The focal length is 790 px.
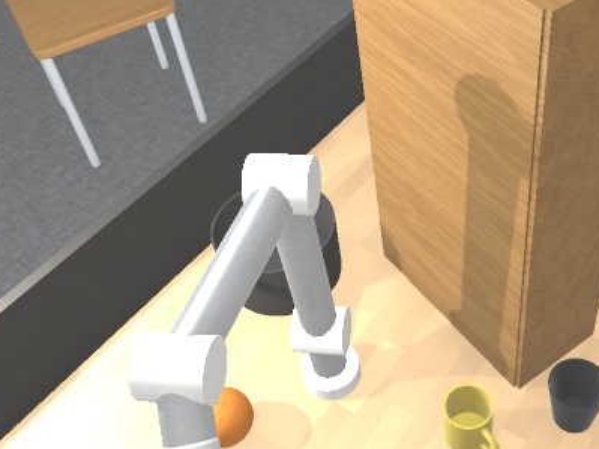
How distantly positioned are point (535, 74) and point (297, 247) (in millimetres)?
349

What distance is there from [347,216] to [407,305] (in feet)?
0.747

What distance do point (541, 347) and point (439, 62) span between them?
0.459 m

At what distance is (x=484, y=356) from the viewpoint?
3.894 ft

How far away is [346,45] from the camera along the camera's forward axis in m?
1.512

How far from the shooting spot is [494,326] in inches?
43.28

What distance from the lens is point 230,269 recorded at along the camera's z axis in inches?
32.00

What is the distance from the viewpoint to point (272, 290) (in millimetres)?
1252

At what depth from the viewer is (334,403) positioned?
1.181m

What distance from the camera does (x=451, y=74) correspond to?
2.850 feet

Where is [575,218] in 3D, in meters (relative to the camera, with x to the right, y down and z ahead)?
(0.332, -0.007, 0.926)

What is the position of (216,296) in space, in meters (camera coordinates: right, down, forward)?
(-0.080, 0.071, 0.798)

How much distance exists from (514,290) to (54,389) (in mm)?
726

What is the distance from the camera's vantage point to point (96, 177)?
267.6cm

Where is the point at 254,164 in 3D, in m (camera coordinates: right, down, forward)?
(-0.048, -0.065, 0.873)

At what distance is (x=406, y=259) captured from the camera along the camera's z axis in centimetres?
127.2
